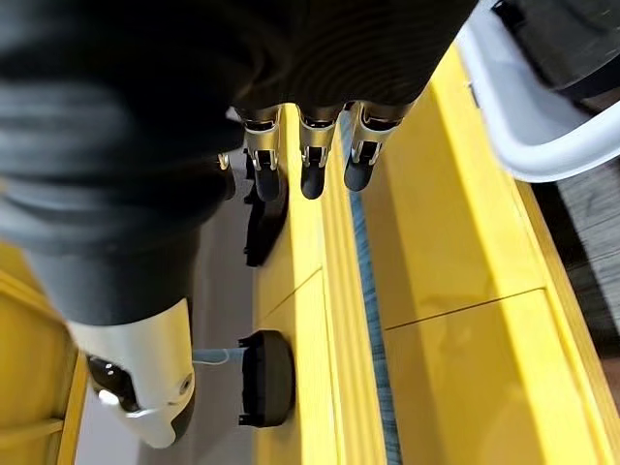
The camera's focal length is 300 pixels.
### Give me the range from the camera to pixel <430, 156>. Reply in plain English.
Looks like 67.0 cm.

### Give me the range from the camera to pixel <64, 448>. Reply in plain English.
Looks like 46.1 cm.

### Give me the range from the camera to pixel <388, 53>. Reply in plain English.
Looks like 7.3 cm.

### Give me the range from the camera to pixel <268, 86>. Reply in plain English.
Looks like 7.8 cm.

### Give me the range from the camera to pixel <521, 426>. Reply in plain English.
Looks like 45.6 cm.

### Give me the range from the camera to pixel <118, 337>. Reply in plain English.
Looks like 6.3 cm.

